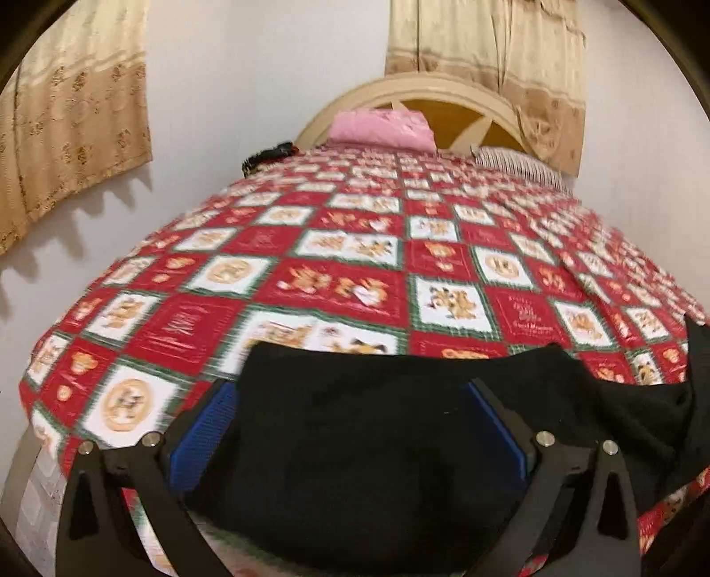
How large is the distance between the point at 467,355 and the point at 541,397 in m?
0.073

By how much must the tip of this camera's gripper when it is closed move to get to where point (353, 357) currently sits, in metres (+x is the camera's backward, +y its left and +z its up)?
(-0.054, -0.004, -0.002)

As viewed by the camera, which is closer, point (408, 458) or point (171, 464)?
point (171, 464)

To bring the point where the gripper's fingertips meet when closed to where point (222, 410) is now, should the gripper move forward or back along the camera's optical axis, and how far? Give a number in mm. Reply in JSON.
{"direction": "back", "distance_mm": 40}

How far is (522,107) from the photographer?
104.0cm

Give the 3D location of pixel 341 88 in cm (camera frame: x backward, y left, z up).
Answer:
(-122.3, 3.3, 124.0)

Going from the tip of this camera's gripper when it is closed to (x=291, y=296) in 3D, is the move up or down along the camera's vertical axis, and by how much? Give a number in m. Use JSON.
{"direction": "up", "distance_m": 0.042}

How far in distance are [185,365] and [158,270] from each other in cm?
18.1

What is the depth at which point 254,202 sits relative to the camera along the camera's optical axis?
48.9cm

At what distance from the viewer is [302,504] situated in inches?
4.31

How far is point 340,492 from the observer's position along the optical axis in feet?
0.382

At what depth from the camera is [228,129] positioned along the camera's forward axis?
1290mm

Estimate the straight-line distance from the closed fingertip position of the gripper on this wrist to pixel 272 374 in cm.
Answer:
6.3

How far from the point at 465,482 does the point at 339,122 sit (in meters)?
1.392

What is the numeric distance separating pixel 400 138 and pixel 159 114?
3.811ft

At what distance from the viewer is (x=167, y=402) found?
0.159m

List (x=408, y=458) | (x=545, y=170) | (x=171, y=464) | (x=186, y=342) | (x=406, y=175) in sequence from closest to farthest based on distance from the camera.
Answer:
(x=171, y=464) → (x=408, y=458) → (x=186, y=342) → (x=406, y=175) → (x=545, y=170)

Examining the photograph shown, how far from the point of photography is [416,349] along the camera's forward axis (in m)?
0.214

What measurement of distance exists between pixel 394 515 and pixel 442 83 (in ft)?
5.729

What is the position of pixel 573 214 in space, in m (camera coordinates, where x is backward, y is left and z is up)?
(-0.648, -0.754, 0.300)

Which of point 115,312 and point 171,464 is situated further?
point 115,312

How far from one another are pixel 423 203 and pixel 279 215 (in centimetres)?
26.9

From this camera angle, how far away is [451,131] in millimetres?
1247

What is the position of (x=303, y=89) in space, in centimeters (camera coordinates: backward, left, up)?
(-125.8, 26.3, 128.3)

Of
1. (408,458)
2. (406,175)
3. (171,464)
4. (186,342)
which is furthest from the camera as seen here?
(406,175)

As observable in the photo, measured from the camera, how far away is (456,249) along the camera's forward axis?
351 mm

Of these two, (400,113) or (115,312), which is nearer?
(115,312)
